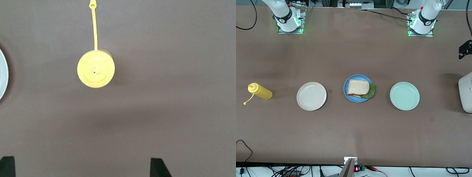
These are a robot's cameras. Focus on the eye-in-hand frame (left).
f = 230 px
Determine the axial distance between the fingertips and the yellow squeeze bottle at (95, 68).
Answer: About 21.9 centimetres.
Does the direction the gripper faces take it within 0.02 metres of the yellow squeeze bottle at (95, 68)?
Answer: No.
